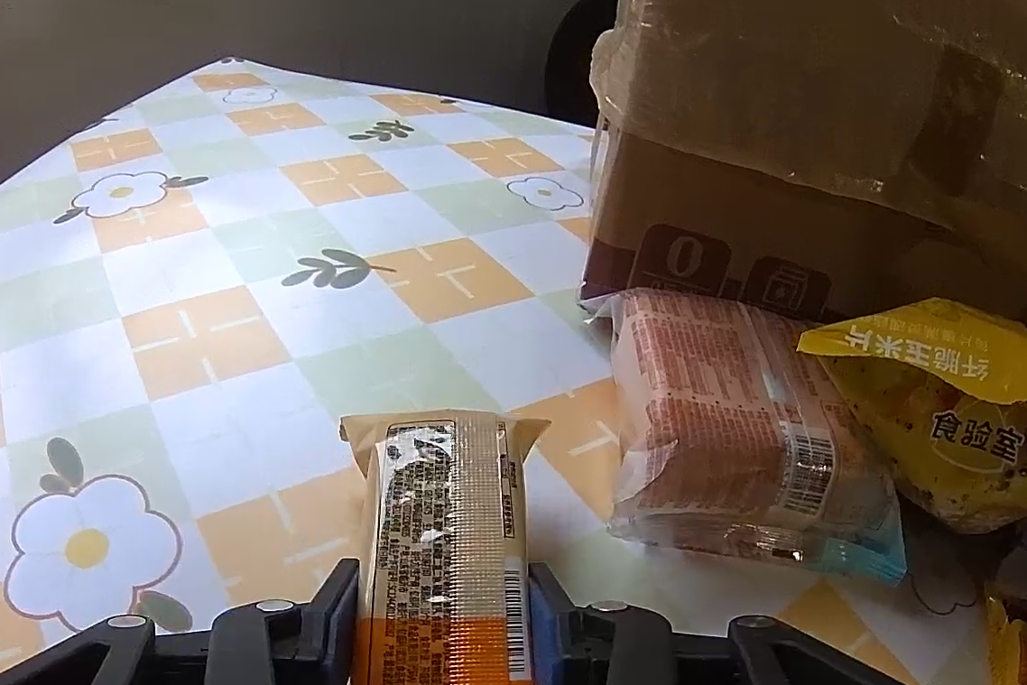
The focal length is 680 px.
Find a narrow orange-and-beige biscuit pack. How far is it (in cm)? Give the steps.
Position in the image: (448, 575)
Edge pixels: (360, 587), (526, 587)
Apparent size = 526 - 360 = 166 px
Physical size ≈ 3.3 cm
Depth = focal length × physical size / apparent size = 680 × 3.3 / 166 = 13.5 cm
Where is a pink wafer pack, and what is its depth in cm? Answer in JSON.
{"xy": [740, 448], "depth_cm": 17.7}
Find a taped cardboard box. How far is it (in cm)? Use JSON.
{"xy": [857, 106], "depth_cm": 18.1}
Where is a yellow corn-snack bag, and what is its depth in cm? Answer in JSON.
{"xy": [984, 421], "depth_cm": 15.0}
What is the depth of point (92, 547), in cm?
17.8
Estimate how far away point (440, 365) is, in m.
0.250
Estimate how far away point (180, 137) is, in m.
0.387
